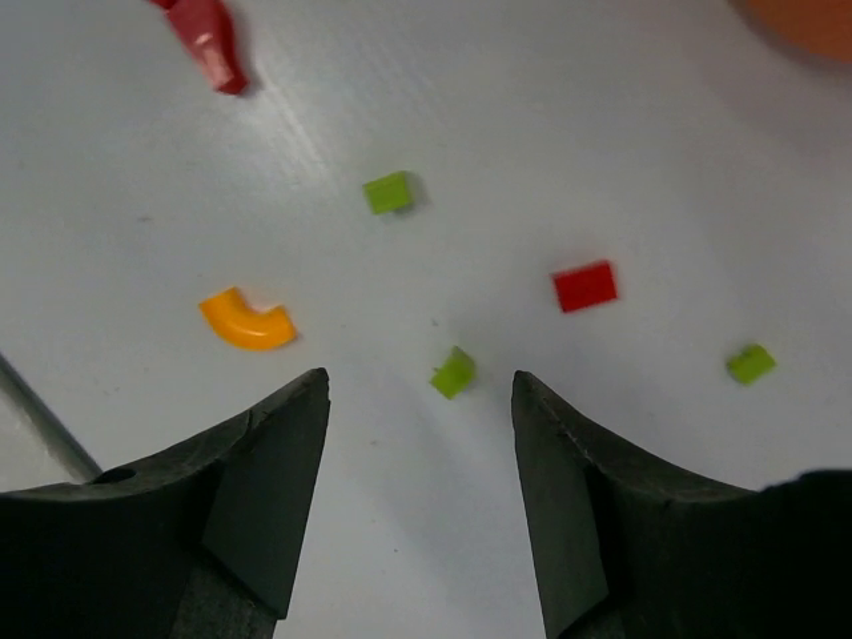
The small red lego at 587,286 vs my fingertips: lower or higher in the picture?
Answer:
higher
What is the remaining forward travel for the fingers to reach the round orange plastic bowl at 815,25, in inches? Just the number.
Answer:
4.1
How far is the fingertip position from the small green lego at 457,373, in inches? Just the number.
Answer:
3.0
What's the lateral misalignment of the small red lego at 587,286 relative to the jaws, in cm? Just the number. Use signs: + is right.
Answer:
6.7
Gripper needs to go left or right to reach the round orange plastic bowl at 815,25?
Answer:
right
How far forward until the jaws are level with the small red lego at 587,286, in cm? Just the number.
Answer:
6.6
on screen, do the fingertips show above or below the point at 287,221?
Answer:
below
